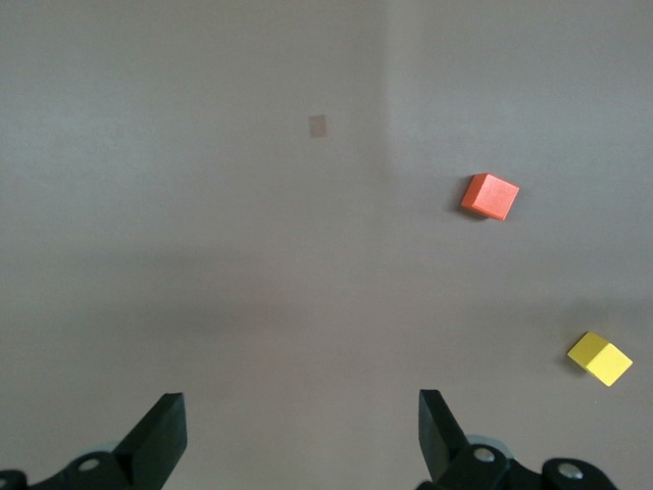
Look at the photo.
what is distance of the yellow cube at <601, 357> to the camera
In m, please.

0.56

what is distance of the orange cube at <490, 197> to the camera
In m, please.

0.53

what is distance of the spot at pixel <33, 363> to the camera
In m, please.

0.60

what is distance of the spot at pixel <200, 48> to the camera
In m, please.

0.54

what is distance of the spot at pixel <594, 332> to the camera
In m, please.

0.60

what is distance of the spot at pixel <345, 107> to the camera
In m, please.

0.55

